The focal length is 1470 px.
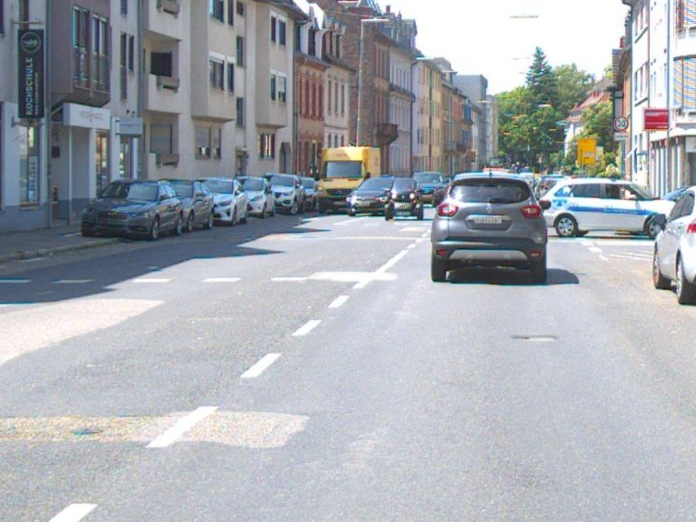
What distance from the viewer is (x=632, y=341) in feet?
45.6

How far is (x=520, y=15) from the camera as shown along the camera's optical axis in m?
67.3

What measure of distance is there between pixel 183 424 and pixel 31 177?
32.6m

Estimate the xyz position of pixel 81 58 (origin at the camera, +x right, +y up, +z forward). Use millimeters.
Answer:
(-7600, 5572, 43394)

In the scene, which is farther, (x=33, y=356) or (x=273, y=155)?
(x=273, y=155)

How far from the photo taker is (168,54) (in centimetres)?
5956

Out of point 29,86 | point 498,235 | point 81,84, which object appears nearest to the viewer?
point 498,235

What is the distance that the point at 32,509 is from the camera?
715 centimetres

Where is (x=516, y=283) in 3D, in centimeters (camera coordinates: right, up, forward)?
(247, -33, 2164)

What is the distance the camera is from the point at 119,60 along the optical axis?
168ft

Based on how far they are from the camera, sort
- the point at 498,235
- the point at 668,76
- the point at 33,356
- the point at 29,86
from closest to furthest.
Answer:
the point at 33,356
the point at 498,235
the point at 29,86
the point at 668,76

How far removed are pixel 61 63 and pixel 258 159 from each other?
31.2 metres

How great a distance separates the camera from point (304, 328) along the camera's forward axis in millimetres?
15231

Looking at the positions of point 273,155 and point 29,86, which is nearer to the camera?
point 29,86

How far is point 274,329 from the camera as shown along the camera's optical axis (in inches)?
603

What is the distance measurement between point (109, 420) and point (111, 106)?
135 feet

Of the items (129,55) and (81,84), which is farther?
(129,55)

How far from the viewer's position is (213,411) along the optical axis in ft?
32.6

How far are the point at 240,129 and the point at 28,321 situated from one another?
53.9m

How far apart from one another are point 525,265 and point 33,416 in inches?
500

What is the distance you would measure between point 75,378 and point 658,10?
160 ft

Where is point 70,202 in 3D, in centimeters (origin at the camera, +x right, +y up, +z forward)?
(-813, 170, 4501)

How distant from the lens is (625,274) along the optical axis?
23834 mm
